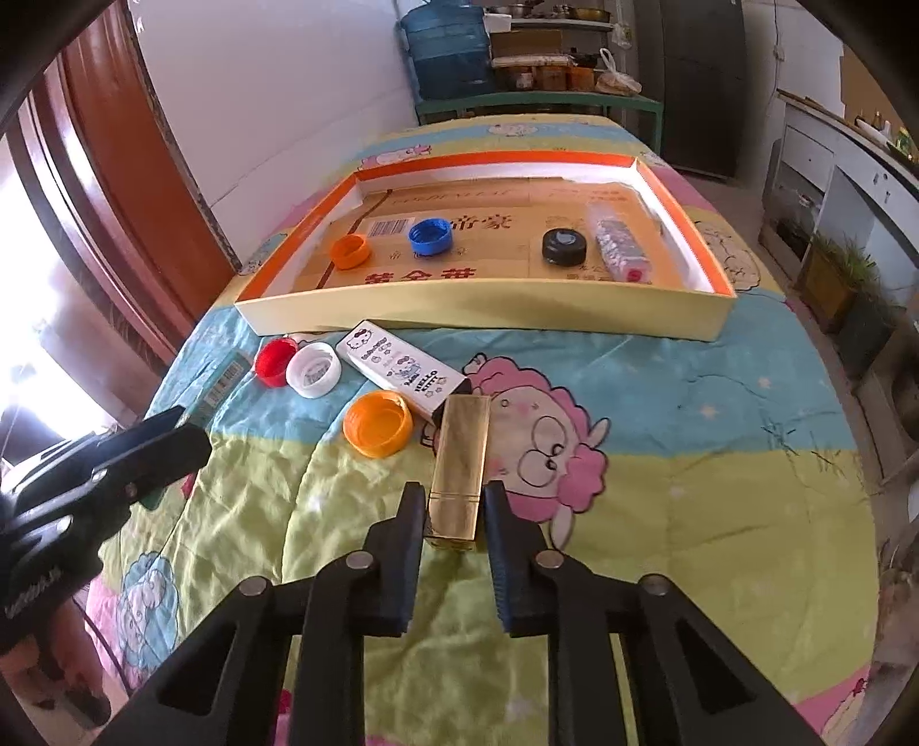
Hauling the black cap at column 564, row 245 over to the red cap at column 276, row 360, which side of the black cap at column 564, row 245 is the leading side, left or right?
left
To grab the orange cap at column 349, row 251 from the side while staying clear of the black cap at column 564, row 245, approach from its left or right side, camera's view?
left
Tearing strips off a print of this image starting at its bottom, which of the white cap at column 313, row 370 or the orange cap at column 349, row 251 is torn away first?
the white cap
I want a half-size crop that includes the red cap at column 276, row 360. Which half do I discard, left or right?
right
